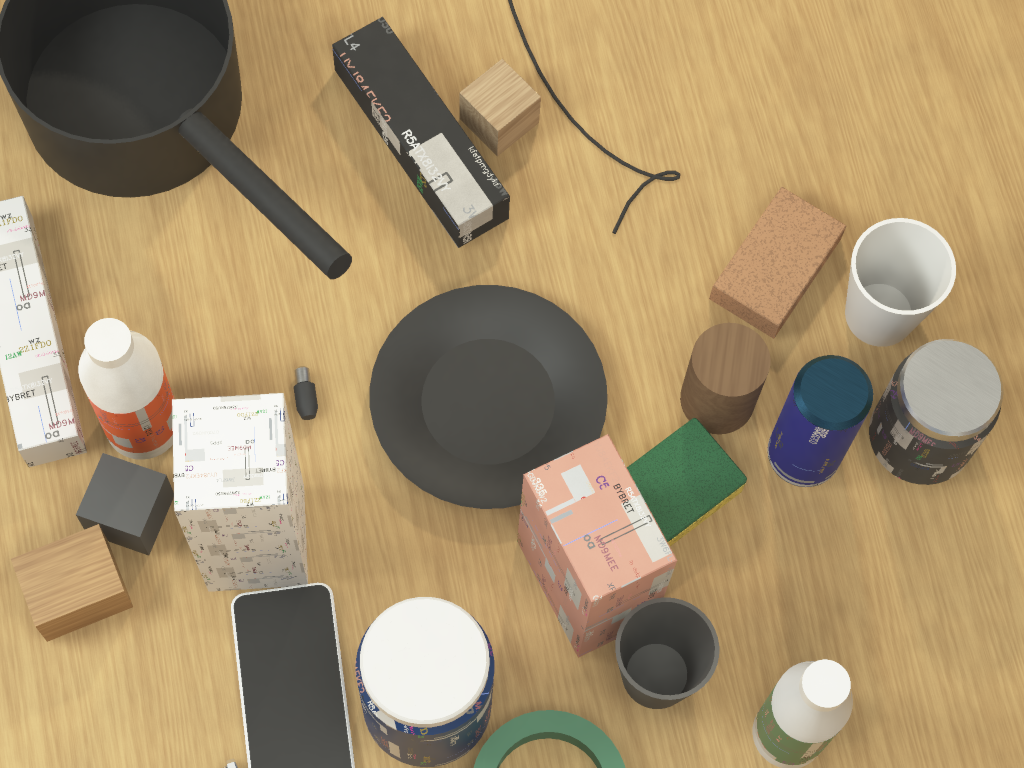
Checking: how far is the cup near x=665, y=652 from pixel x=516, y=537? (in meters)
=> Roughly 0.13 m in a straight line.
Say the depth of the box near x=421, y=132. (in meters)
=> I'd say 1.58 m.
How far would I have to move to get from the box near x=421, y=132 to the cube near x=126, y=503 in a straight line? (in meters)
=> roughly 0.35 m
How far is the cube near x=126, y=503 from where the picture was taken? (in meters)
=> The camera is 1.47 m from the cube near x=126, y=503.
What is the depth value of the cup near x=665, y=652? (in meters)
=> It's 1.49 m away.
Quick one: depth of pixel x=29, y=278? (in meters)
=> The camera is 1.53 m from pixel x=29, y=278.
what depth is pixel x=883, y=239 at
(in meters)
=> Looks like 1.53 m.
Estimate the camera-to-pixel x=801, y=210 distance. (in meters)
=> Roughly 1.58 m.
